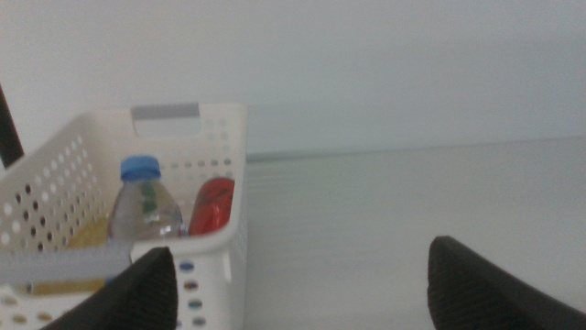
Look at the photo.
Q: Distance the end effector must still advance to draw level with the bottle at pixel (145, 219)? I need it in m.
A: about 0.226 m
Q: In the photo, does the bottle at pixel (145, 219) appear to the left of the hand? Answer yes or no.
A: yes
